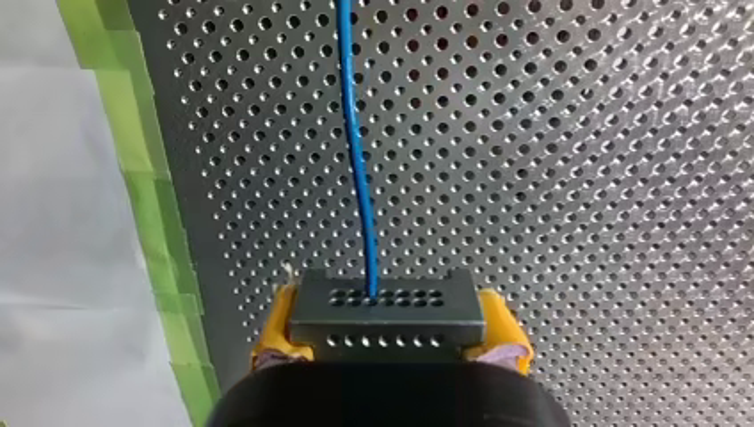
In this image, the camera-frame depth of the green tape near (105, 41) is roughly 38.5 cm.
